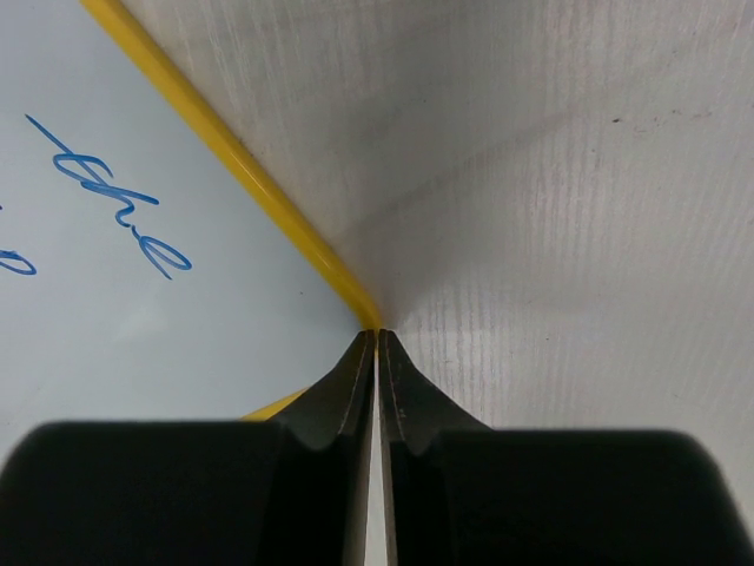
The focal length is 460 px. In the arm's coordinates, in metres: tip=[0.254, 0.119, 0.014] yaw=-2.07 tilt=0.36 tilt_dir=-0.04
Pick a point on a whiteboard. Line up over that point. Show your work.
Whiteboard: at (158, 300)
Going straight down, the gripper lands at: (375, 337)
Offset right in the picture: about -0.079 m
Offset up in the picture: about 0.005 m
Picture right, in the arm's axes = (cos(yaw), sin(yaw)) = (cos(-2.07), sin(-2.07)) = (-0.479, -0.878)
Picture up, in the arm's axes = (-sin(yaw), cos(yaw)) = (0.878, -0.479)
Move = offset right * picture right + offset up * picture up = -0.079 * (-0.479, -0.878) + 0.005 * (0.878, -0.479) = (0.042, 0.067) m
New position = tip + move = (0.254, 0.119) + (0.042, 0.067) = (0.296, 0.186) m
Distance to move = sqrt(0.042^2 + 0.067^2) = 0.079 m
Lined up before the move (within 0.02 m)? 0.079 >= 0.02, so no
